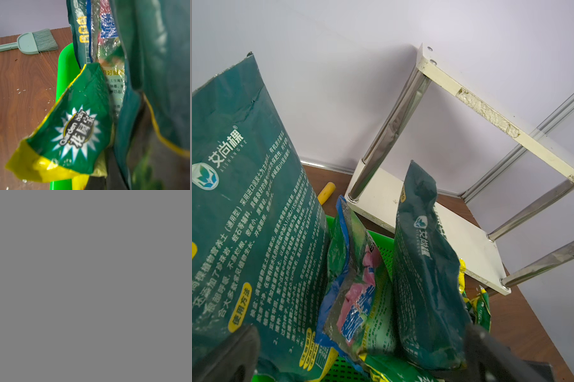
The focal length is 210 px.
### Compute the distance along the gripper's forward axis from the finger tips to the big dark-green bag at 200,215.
5.0 centimetres.

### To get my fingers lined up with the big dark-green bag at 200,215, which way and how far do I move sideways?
Left by 9.4 centimetres.

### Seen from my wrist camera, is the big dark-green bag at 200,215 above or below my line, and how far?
Up by 2.4 centimetres.

